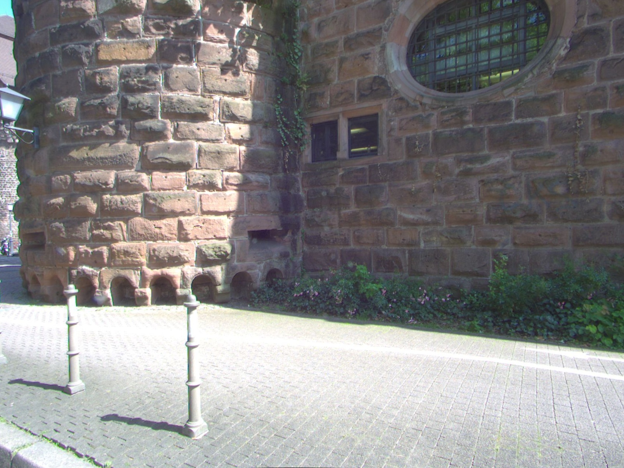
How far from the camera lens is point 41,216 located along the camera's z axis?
7.06 metres

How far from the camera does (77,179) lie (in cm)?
667

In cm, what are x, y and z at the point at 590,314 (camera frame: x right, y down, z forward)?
(351, 99, 500)

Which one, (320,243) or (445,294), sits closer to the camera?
(445,294)

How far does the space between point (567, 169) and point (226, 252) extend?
5.62 m

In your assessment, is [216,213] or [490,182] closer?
[490,182]

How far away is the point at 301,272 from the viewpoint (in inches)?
318

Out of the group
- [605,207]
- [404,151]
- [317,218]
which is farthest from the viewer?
[317,218]

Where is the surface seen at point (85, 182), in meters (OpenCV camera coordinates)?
(-4.01, -0.88, 6.61)

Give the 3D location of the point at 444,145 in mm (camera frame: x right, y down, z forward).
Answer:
(2277, -1466, 6770)

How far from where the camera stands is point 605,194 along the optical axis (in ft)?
18.9

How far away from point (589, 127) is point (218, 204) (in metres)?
5.94

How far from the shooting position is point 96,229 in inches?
261

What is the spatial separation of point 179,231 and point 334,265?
3.09 metres

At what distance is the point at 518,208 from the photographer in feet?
20.5

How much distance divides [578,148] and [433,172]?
206 centimetres

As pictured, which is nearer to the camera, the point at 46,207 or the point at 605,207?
the point at 605,207

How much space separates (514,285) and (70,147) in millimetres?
7822

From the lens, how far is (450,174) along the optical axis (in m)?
6.75

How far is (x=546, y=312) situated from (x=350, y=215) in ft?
11.7

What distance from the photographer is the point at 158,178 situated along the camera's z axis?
262 inches

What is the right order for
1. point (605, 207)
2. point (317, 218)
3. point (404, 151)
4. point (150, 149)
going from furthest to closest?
point (317, 218), point (404, 151), point (150, 149), point (605, 207)

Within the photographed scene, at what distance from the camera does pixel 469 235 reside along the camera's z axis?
21.7 ft
